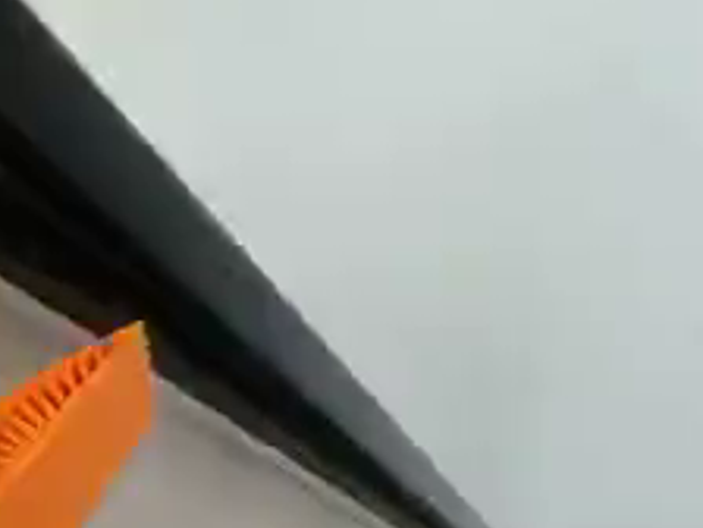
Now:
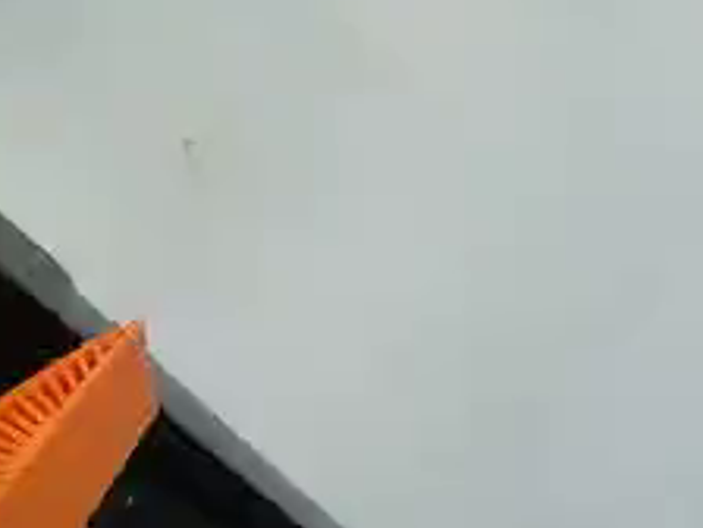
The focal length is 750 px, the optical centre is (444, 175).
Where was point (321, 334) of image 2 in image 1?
[335, 55]
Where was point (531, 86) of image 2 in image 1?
out of view
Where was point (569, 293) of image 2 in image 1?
[572, 62]
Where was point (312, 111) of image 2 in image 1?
out of view
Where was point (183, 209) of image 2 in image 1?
out of view
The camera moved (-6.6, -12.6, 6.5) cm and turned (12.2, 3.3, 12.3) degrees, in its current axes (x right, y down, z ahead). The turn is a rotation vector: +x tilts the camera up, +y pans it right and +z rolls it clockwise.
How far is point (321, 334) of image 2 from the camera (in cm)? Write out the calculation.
In image 1: (335, 55)
Lens distortion: small
With the camera's turn undone = (335, 55) rotated by (-12.2, -3.3, -12.3) degrees = (286, 245)
Parallax in y = 245 - 334 = -89 px
Pixels from centre = 245 - 175 = 70 px
Depth = (focal length · move down - pixels from centre · move ahead) / parallax = (750 · (-12.6) - 70 · 6.5) / (-89) = (-9450 - 455) / (-89) = -9905 / (-89) = 111.3 cm
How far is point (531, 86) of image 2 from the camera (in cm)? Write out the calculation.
In image 1: out of view, so can't triangulate
Estimated depth ≈ 137.2 cm
